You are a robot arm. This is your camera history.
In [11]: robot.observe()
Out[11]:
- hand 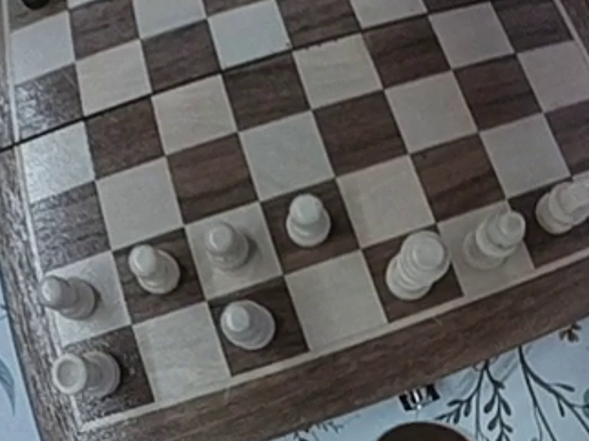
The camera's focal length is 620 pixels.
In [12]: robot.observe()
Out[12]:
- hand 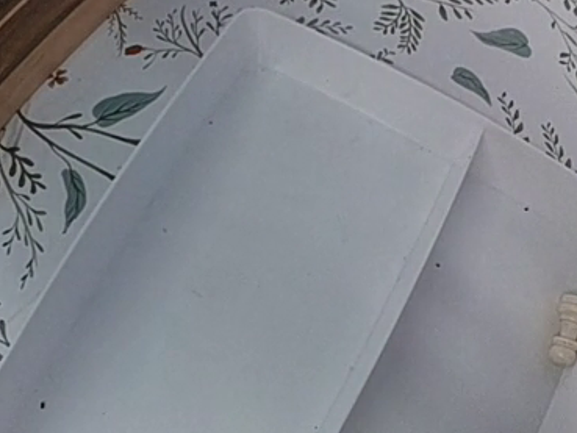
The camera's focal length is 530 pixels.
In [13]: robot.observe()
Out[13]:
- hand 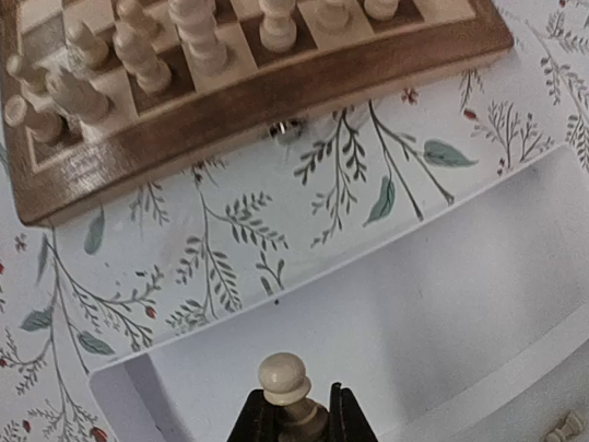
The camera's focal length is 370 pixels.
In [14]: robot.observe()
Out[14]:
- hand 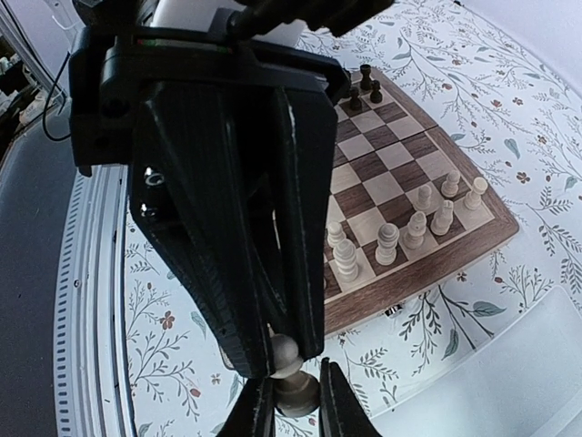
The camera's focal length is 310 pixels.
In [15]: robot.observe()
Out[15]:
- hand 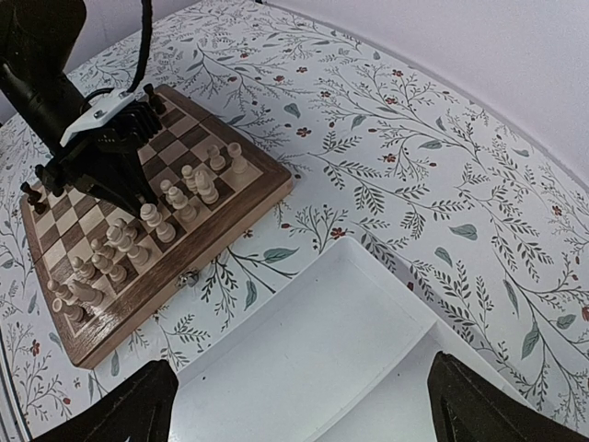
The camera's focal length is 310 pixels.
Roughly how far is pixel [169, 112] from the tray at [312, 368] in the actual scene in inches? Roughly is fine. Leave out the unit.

14

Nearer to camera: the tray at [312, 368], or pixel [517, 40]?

tray at [312, 368]

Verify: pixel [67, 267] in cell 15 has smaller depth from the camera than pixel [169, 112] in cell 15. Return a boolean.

True

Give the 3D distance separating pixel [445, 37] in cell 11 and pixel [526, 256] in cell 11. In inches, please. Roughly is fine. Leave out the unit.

4

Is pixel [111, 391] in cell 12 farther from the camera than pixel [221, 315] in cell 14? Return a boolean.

True

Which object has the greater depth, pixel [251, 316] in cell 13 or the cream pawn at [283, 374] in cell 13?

pixel [251, 316] in cell 13

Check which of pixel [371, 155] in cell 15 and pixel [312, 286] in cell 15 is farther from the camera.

pixel [371, 155] in cell 15

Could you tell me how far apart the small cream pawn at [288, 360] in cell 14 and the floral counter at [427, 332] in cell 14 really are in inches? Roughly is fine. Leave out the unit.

8

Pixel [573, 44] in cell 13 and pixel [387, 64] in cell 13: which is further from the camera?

pixel [573, 44] in cell 13

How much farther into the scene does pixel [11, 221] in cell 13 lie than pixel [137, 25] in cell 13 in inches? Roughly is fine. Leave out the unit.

1

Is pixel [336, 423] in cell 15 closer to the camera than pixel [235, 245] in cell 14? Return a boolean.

False

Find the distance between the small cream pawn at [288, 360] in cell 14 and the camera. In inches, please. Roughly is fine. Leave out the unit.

3

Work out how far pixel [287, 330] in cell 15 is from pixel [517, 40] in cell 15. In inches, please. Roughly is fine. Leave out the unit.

18

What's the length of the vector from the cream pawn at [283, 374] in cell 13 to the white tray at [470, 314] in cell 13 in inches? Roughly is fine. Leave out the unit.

5

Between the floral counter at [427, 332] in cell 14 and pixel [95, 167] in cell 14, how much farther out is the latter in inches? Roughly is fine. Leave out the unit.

9

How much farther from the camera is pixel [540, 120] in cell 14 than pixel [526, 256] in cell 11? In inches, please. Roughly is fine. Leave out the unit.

3

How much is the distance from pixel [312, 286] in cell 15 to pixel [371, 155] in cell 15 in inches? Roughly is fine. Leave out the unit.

7

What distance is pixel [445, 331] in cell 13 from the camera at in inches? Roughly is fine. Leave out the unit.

7

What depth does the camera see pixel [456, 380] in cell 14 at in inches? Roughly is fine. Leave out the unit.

8

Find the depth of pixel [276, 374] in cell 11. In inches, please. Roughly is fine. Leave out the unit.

9

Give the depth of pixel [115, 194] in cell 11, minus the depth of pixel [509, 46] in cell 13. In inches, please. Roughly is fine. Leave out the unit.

3

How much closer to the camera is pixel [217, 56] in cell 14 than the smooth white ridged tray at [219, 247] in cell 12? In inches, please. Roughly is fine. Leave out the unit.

5

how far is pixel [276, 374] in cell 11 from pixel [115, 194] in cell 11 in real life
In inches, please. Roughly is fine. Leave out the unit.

4

